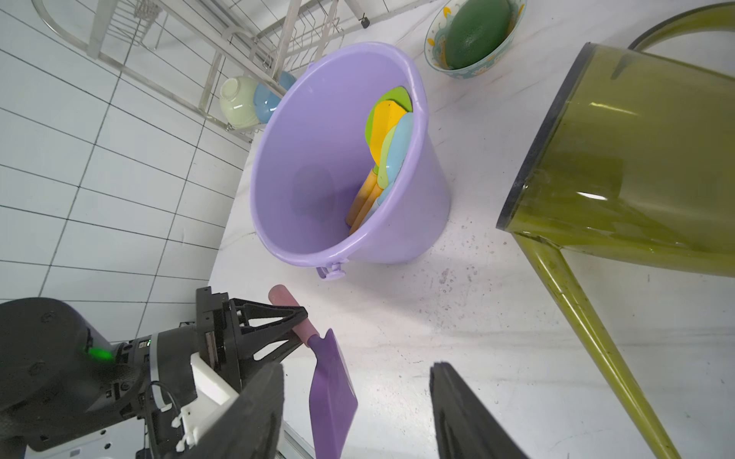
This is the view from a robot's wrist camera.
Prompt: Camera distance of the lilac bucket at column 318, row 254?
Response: 21.3 centimetres

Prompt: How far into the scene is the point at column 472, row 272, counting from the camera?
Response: 31.1 centimetres

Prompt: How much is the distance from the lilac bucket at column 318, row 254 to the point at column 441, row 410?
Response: 14.5 centimetres

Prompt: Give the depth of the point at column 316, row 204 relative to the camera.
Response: 36.6 centimetres

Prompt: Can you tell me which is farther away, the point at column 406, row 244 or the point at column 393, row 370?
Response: The point at column 393, row 370

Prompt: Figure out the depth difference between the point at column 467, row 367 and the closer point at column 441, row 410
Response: 20.4 centimetres

